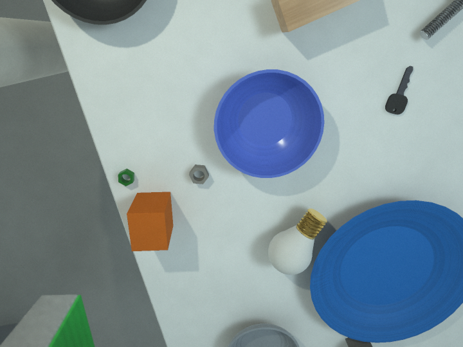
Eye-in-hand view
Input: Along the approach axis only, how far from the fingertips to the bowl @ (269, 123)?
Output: about 12.1 inches
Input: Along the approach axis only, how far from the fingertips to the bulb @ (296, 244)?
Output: about 10.5 inches
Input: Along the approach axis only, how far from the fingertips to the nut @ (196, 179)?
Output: about 11.7 inches
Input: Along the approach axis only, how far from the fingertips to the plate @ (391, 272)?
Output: about 12.1 inches
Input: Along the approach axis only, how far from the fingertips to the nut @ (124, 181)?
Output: about 11.6 inches
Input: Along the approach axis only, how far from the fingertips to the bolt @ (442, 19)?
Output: about 12.2 inches
